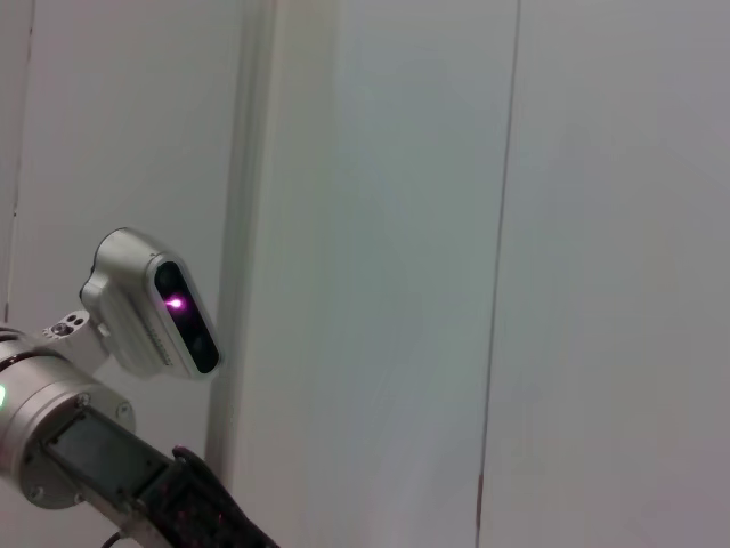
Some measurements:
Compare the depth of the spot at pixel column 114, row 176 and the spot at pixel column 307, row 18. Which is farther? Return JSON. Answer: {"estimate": "spot at pixel column 114, row 176"}
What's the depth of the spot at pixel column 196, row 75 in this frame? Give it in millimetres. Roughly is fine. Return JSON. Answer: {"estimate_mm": 1330}
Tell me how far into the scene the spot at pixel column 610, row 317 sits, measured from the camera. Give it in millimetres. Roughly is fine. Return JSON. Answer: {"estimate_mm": 471}
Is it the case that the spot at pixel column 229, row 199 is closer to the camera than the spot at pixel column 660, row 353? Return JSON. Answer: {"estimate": false}
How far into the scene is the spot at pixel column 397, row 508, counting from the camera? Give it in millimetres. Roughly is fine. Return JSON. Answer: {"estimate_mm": 692}
